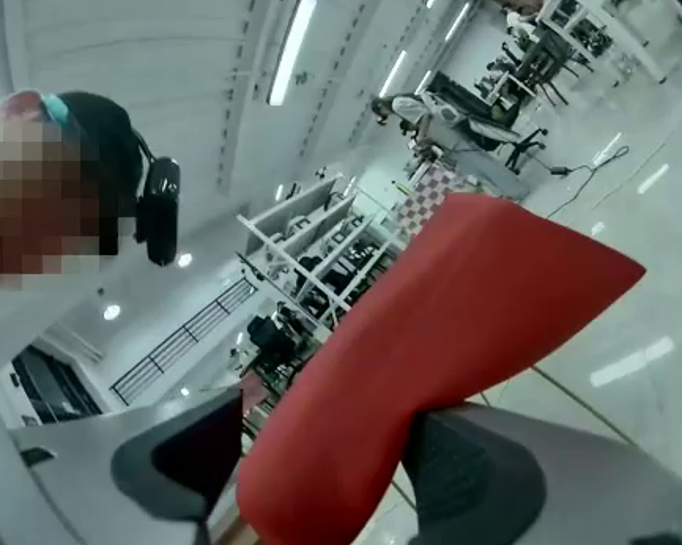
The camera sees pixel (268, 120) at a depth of 2.86 m.
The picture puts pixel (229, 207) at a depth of 3.14 m.
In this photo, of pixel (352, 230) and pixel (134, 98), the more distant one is pixel (352, 230).
